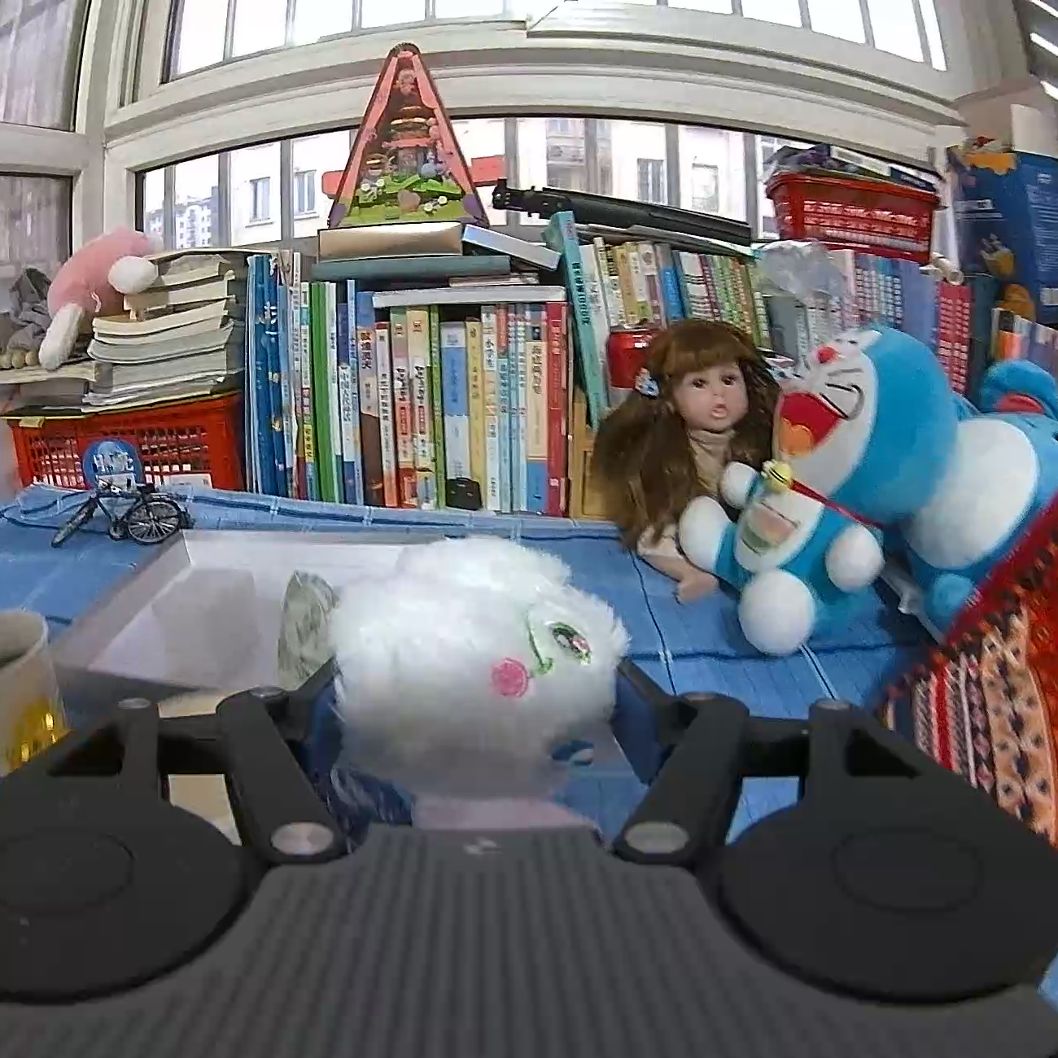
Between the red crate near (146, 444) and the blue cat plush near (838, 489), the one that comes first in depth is the blue cat plush.
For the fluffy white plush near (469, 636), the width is 5.9 centimetres.
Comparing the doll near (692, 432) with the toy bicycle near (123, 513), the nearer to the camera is the doll.
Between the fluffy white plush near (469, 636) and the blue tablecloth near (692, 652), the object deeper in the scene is the blue tablecloth.
